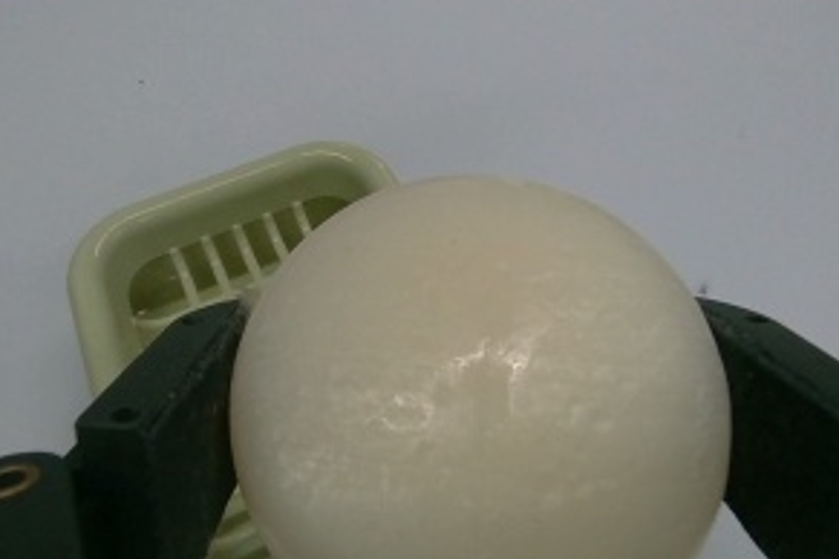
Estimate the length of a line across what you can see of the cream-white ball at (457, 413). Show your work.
Real size ≈ 6.2 cm
Edges: (232, 413), (727, 413)
Apparent size = 727 - 232 = 495 px
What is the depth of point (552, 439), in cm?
6.9
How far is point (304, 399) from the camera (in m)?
0.07
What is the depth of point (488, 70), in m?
0.23
